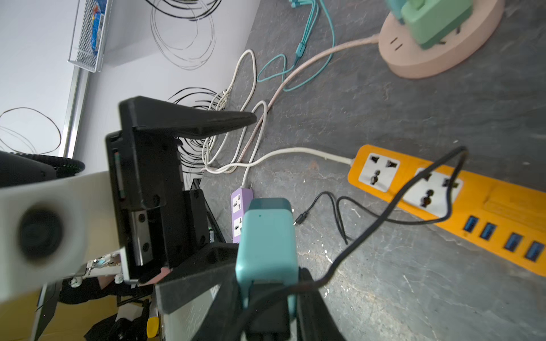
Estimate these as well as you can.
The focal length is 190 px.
Q1. what is distance between the spot at pixel x=239, y=97 and the spot at pixel x=434, y=221
A. 22.2 inches
B. 42.5 inches
C. 81.1 inches
A1. A

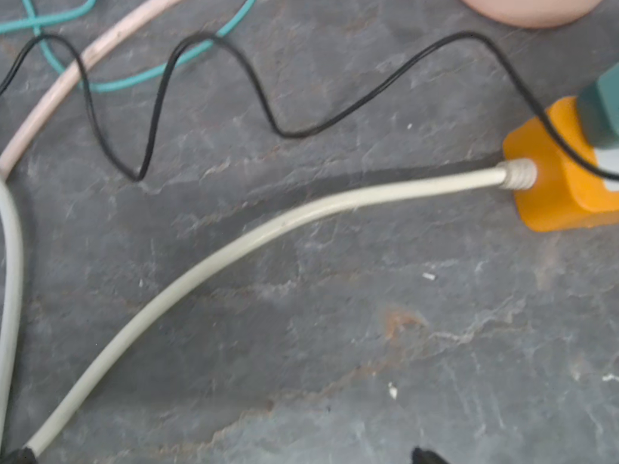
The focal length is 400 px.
Q2. what is distance between the spot at pixel x=607, y=313 and the spot at pixel x=532, y=68
A. 9.5 inches
B. 4.7 inches
A2. B

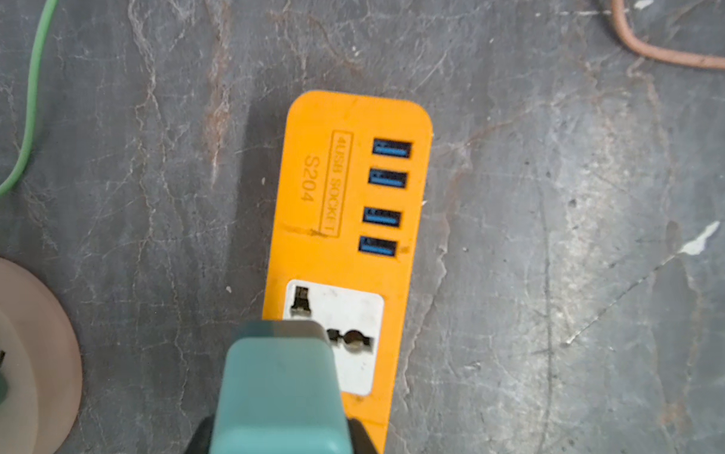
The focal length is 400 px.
Q3. what is distance between the spot at pixel x=353, y=130 and the spot at pixel x=55, y=131
A. 3.1 inches
B. 1.8 inches
C. 5.3 inches
D. 9.1 inches
A3. C

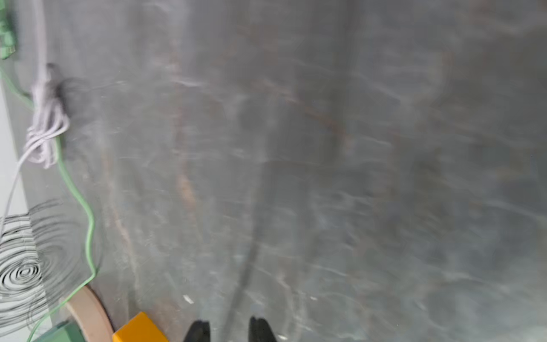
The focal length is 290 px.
Q4. what is distance between the spot at pixel x=385, y=236 and the spot at pixel x=456, y=30
A. 1.7 inches
B. 2.5 inches
A4. B

